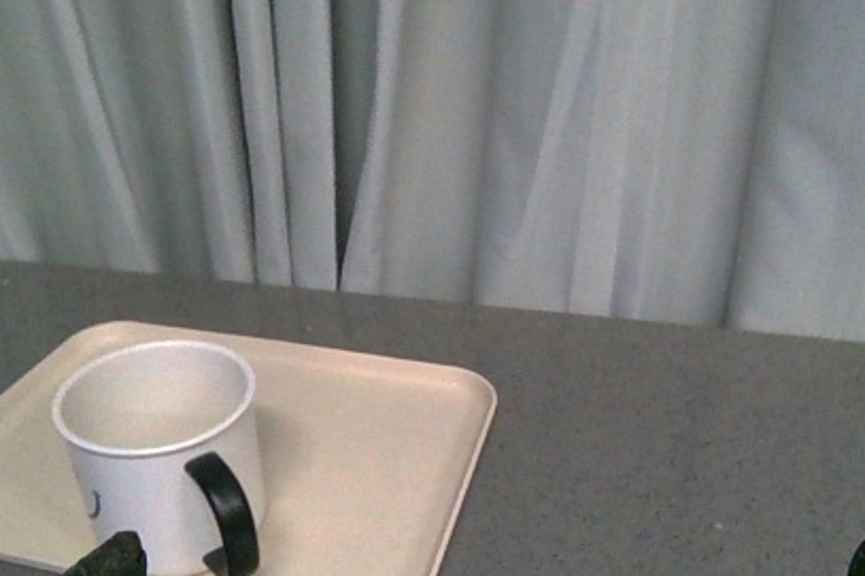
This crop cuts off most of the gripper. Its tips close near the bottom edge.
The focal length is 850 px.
The handle: still ahead of the fingertips after they advance 50cm in the direction they face? no
Would the gripper still be short of the mug after advancing 14cm in the direction it points? yes
Compute the x-y correction (tool frame, no approach) needed to point the gripper at the handle. Reply in plain English. The planar move that aligns the end effector with the handle is 9.7cm left and 19.4cm down.
